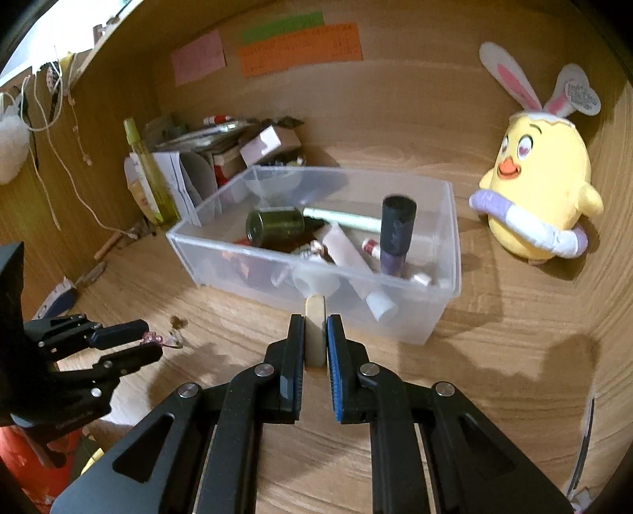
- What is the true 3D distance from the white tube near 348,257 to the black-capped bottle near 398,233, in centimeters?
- 7.8 centimeters
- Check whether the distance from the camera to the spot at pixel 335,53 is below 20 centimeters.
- No
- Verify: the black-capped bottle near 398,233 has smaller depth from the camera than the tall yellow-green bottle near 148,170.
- Yes
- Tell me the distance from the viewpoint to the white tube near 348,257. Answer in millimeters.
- 244 millimeters
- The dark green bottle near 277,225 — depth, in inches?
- 9.8 inches
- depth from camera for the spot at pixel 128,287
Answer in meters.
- 0.289 meters
